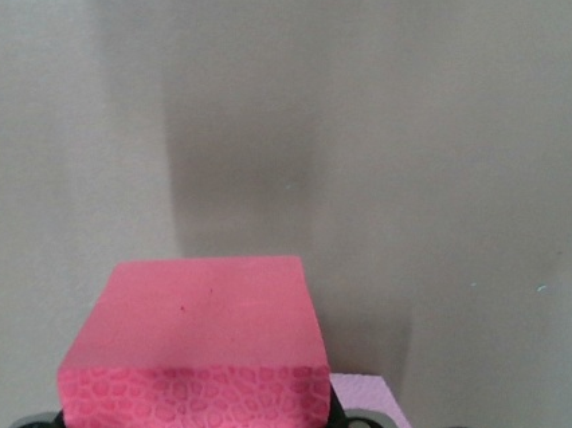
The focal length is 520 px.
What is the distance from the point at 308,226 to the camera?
244 millimetres

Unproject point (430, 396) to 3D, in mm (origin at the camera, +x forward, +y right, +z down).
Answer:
(281, 75, 95)

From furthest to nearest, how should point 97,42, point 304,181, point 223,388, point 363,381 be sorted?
point 363,381 → point 304,181 → point 97,42 → point 223,388

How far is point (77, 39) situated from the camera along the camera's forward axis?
205 mm

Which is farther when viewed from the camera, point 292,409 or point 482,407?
point 482,407

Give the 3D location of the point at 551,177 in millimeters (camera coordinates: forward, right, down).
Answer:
(256, 125, -18)

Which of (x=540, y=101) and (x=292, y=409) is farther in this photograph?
(x=540, y=101)

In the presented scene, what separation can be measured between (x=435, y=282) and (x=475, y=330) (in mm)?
36

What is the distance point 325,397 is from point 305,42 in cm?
15.6

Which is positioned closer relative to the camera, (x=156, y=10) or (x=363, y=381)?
(x=156, y=10)

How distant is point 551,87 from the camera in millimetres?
243

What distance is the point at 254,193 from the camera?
0.235 metres

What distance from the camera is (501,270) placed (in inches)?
10.47

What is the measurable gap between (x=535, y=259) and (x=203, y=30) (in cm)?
19.4

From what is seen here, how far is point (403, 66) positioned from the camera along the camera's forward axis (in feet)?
0.752

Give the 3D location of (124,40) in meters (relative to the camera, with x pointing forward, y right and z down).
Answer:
(0.208, -0.067, -0.072)

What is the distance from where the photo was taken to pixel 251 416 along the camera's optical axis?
10.9 cm

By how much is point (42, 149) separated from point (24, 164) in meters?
0.010

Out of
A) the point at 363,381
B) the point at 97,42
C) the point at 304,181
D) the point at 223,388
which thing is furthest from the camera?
the point at 363,381

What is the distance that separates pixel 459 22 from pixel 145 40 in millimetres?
135

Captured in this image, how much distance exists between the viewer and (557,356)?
0.286 metres

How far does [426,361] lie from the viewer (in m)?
0.274

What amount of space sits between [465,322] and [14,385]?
8.84 inches
